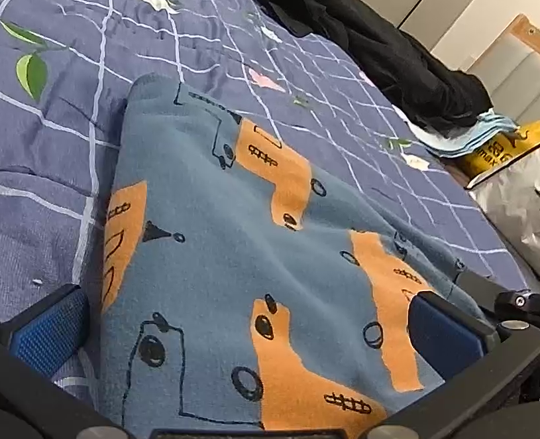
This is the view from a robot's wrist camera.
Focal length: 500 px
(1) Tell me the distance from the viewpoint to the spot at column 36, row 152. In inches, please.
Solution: 7.0 in.
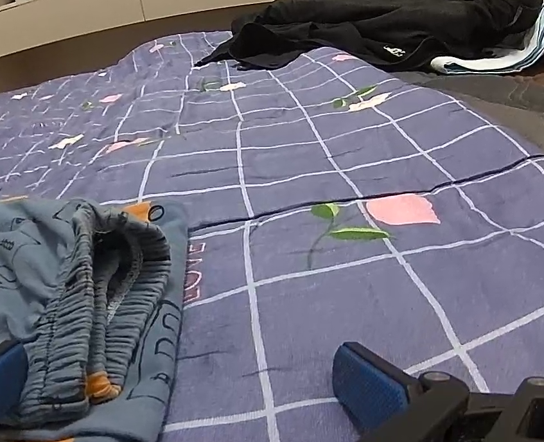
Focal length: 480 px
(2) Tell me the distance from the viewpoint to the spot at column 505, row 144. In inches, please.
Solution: 12.6 in.
